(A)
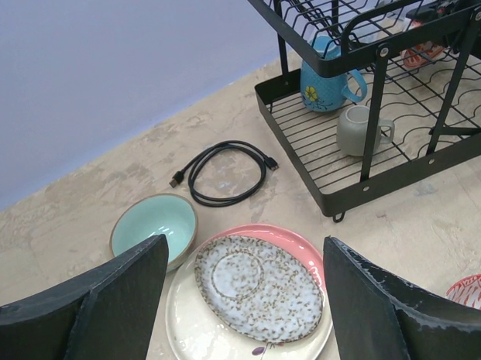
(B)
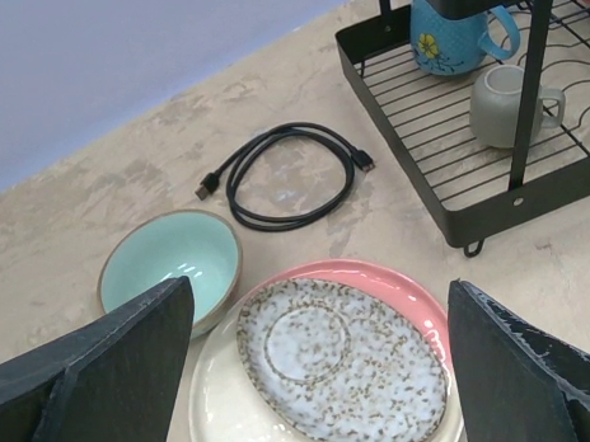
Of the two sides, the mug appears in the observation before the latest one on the right.
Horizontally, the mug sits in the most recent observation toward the right.
